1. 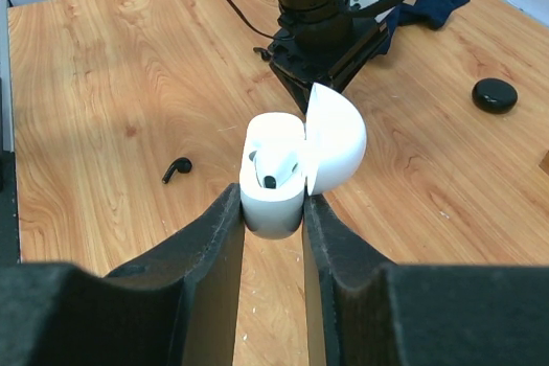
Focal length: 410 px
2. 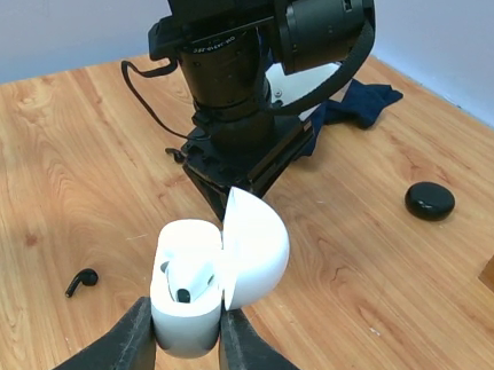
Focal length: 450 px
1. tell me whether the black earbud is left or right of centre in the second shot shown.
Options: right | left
left
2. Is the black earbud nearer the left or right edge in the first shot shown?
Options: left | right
left
